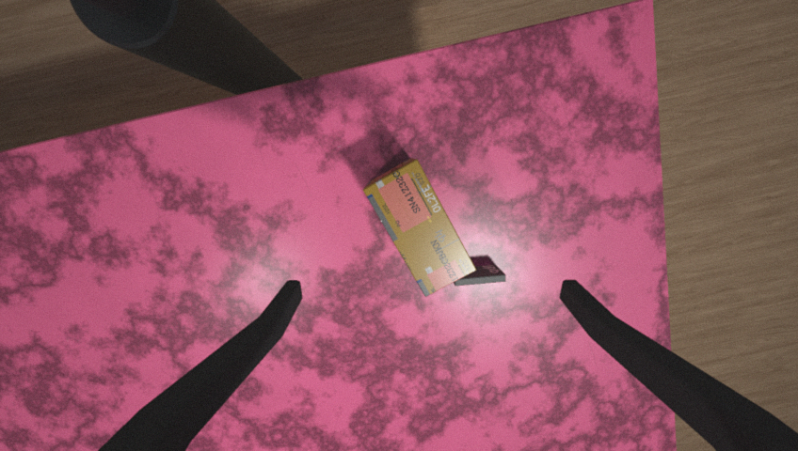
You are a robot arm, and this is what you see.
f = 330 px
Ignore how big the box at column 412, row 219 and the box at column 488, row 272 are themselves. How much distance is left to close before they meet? 0.02 metres
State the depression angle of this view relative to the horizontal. 78°
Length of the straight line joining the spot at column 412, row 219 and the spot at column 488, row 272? 0.12 metres
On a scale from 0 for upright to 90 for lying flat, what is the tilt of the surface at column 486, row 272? 1°
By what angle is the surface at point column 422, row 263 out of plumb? 90°
